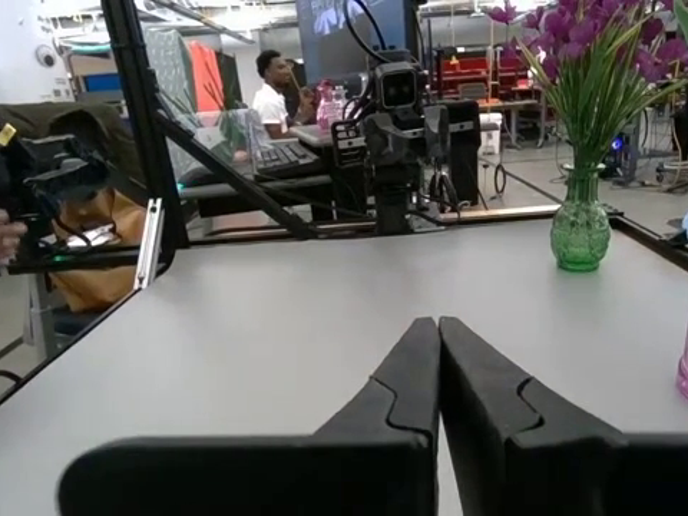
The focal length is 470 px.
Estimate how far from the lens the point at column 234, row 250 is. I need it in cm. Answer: 77.8
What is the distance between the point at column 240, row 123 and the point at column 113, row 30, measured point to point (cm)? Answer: 71.4
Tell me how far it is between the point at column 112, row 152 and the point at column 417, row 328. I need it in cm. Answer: 166.7
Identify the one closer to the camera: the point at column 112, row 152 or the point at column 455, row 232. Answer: point at column 455, row 232
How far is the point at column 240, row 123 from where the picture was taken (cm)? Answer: 137.3
